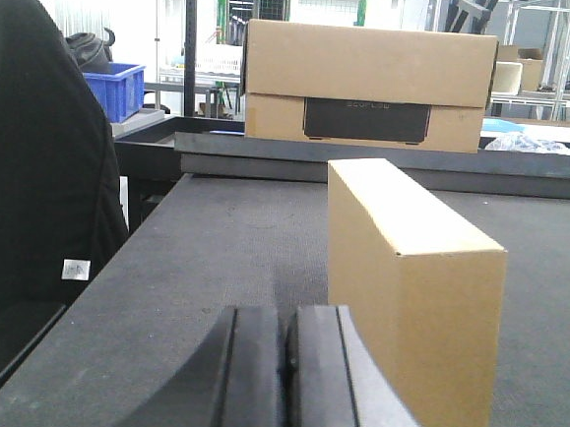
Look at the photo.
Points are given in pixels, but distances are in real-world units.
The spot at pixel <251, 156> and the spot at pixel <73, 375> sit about 619 millimeters from each other.
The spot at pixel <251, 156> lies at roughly 938 millimeters from the camera.
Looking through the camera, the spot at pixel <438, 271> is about 233 millimeters away.
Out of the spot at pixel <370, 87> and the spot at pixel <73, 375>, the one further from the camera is the spot at pixel <370, 87>.
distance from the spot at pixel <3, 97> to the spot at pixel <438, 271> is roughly 731 millimeters
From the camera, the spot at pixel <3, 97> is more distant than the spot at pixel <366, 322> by 422 millimeters.
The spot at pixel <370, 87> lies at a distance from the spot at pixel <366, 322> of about 705 millimeters.
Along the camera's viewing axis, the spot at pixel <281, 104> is 934 millimeters out.
